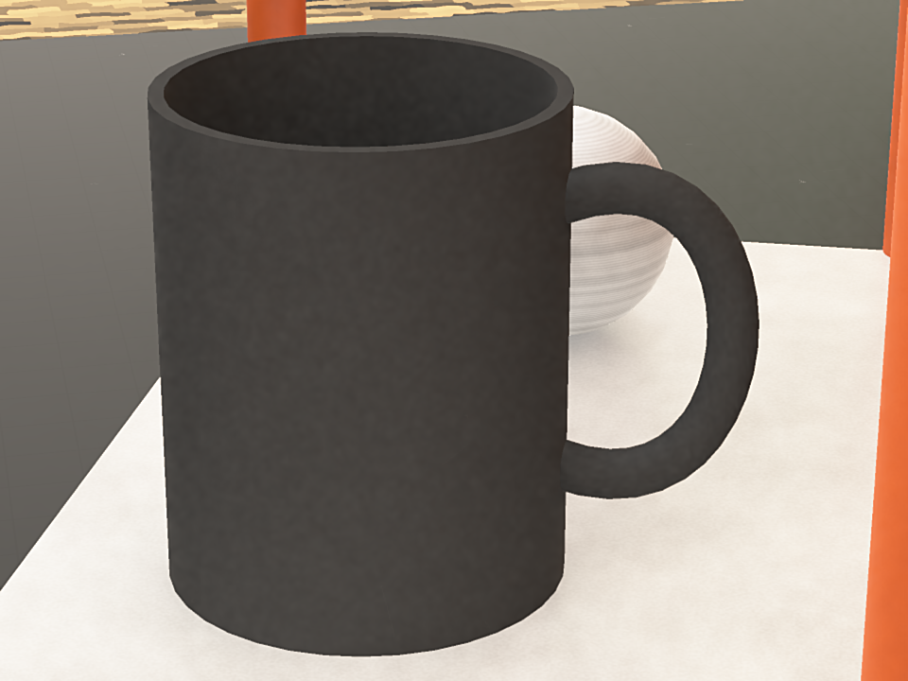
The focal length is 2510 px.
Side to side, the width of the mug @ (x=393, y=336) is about 0.114 m.
